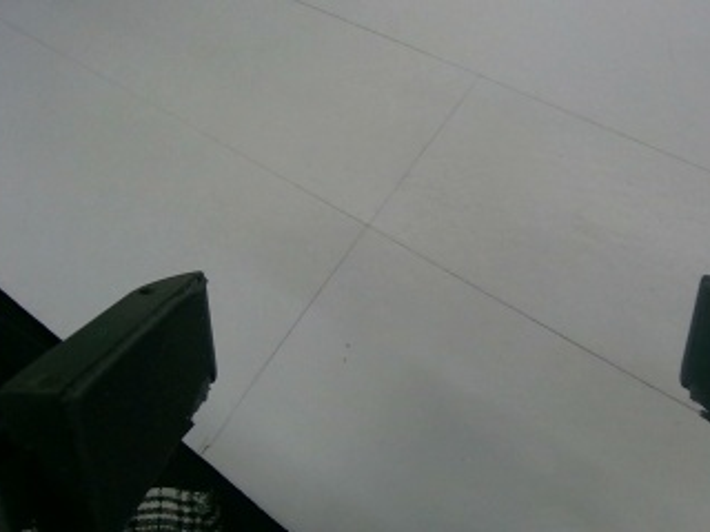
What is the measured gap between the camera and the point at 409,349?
18.3cm

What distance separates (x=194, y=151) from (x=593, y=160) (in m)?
0.18

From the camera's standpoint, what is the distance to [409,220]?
0.20 metres

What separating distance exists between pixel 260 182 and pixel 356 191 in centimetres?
4.5

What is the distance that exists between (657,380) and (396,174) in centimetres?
13.1

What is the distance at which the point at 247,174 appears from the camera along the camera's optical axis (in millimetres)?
228

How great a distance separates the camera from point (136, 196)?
23.5 cm

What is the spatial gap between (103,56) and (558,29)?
24.0 cm

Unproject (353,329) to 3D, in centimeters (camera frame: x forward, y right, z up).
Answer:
(19.1, 0.0, -2.5)

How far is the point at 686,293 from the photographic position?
169mm

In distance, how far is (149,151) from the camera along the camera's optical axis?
244 millimetres

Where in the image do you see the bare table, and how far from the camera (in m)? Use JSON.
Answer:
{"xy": [431, 222], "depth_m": 0.201}

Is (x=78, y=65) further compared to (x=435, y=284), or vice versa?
(x=78, y=65)

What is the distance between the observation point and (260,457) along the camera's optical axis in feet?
0.59

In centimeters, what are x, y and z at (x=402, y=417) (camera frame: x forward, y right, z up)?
(17.5, 1.8, -5.5)

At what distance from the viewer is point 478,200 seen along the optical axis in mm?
200

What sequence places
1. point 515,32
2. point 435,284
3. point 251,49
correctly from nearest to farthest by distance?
point 435,284, point 515,32, point 251,49

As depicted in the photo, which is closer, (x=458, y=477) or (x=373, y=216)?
(x=458, y=477)
